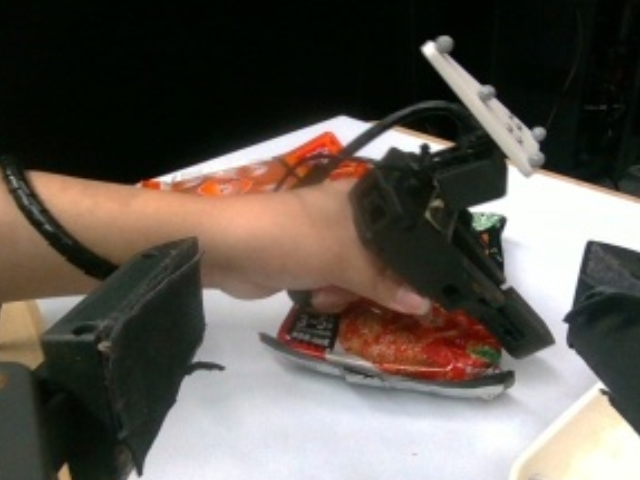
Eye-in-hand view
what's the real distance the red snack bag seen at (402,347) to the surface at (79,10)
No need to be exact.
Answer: about 45 inches
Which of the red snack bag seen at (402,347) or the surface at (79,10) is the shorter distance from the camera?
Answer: the red snack bag seen at (402,347)
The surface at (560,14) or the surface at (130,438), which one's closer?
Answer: the surface at (130,438)
